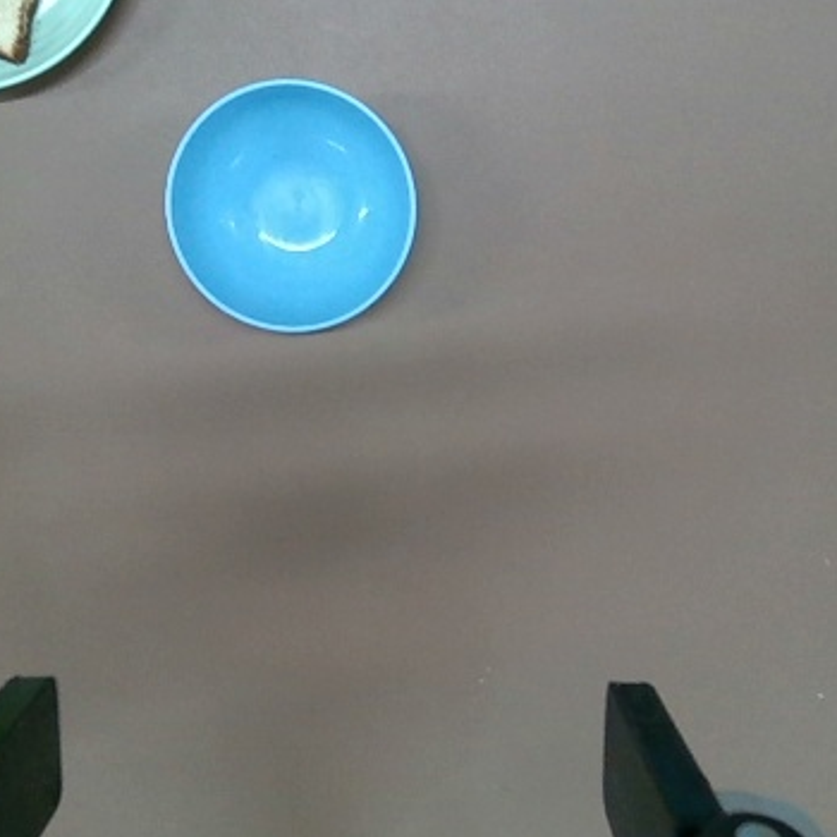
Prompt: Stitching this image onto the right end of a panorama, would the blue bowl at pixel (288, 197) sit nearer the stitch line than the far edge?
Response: yes

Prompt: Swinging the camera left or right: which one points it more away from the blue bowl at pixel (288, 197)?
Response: right

